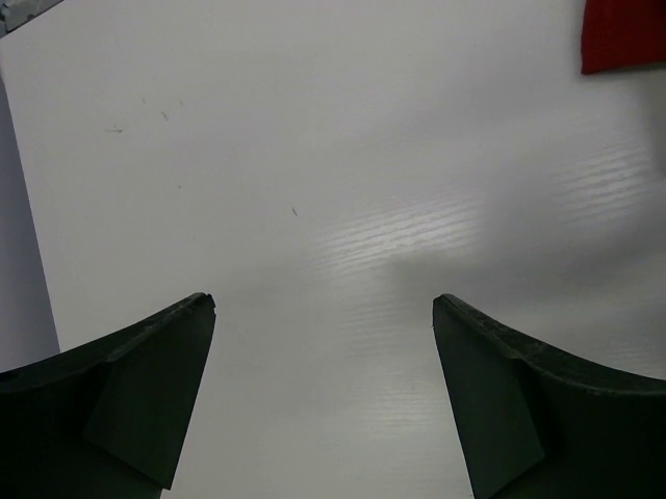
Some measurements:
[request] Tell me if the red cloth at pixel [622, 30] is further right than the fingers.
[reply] yep
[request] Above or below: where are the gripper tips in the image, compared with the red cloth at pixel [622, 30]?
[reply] below
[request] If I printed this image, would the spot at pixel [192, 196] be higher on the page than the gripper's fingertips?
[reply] yep
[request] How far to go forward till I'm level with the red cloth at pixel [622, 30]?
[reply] 14.9 cm
